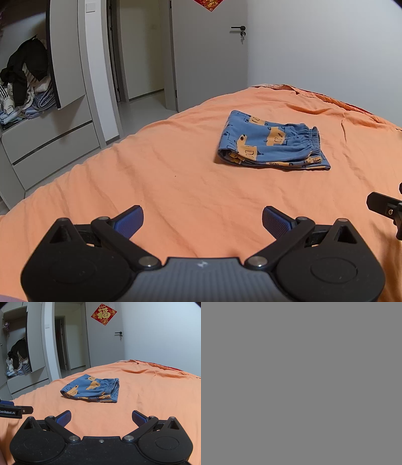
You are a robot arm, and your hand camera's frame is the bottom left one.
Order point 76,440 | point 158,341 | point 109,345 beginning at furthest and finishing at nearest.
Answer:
point 109,345 > point 158,341 > point 76,440

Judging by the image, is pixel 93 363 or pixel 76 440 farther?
pixel 93 363

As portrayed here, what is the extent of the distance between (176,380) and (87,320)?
2.178m

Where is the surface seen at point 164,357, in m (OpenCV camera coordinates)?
(1.116, -0.558, 1.353)

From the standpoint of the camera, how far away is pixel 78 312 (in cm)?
259.4

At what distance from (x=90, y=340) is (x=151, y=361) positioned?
1425 millimetres

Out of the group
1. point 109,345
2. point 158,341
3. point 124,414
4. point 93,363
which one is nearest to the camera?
point 124,414

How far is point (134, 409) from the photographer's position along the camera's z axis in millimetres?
284

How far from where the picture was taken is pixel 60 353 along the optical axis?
3221mm

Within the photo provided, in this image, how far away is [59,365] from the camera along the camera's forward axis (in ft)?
5.489

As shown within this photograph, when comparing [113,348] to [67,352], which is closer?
[113,348]

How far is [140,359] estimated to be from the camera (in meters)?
1.750

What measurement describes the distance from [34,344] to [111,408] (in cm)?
161.5

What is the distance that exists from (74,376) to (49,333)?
1.439 meters

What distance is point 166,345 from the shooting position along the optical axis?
1229 millimetres

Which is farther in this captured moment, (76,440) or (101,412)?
(101,412)

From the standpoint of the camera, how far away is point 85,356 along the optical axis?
238.9 cm

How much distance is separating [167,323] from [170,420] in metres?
1.842

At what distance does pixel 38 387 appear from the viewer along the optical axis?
1452 mm

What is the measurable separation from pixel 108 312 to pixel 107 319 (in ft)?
0.590

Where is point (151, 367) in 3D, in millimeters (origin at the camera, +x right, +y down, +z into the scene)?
(421, -177, 717)

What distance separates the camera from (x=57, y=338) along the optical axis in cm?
300.9

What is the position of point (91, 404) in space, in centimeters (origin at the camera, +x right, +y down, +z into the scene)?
(-4.0, 5.8, 32.2)
